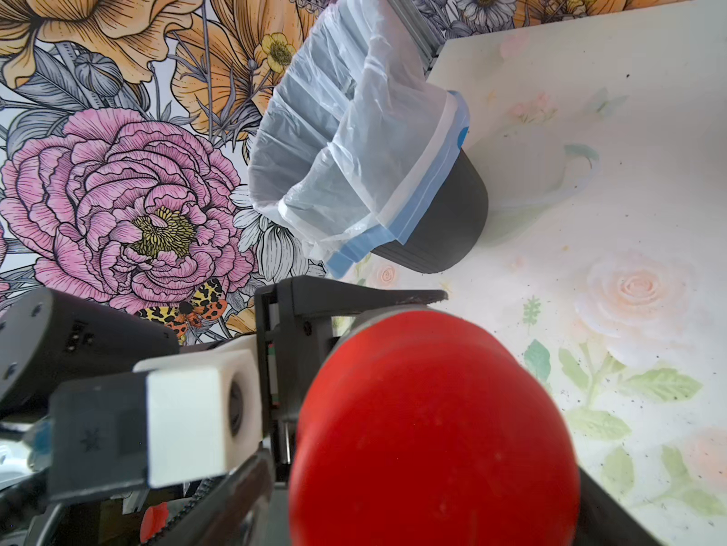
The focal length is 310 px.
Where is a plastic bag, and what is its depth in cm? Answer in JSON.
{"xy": [361, 133], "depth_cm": 25.4}
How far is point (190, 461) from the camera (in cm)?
8.5
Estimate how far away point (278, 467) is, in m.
0.157
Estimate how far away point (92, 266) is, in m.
0.519
